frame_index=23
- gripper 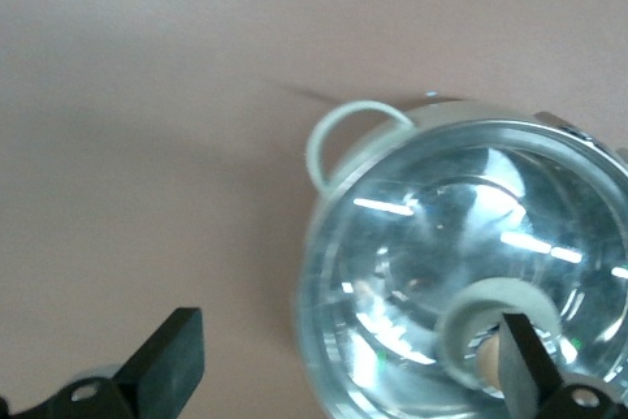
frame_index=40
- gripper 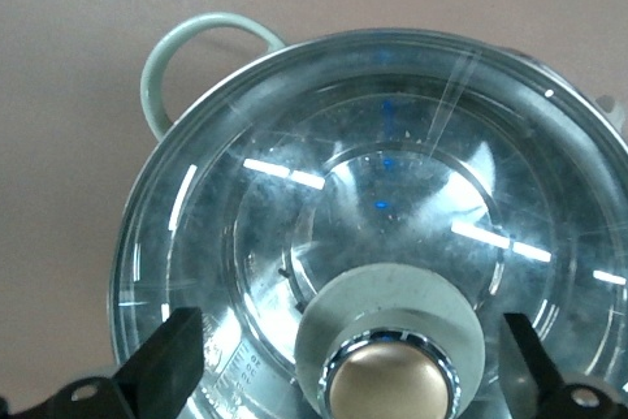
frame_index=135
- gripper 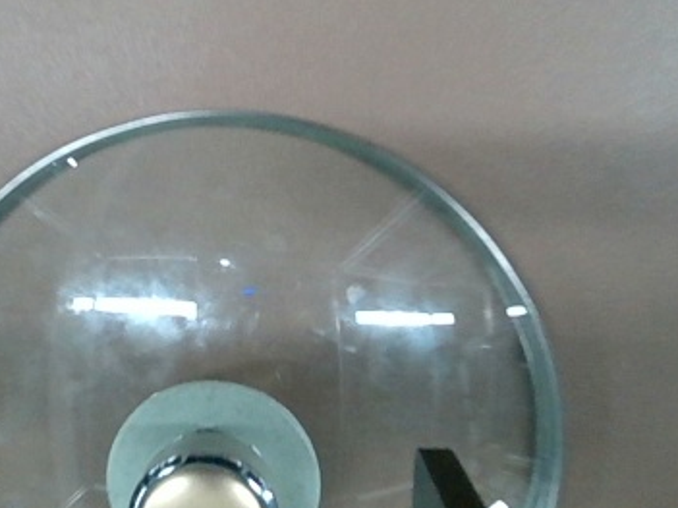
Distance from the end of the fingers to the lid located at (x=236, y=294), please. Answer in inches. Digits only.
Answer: 4.4
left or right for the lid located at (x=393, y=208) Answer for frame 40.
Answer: right
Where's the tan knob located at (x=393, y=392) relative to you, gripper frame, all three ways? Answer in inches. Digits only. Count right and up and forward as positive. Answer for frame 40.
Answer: (+0.5, -0.4, -0.6)
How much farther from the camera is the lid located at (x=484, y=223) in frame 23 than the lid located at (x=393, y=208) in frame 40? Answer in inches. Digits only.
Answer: 4.2
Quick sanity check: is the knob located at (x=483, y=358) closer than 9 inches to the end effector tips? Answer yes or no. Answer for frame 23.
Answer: yes
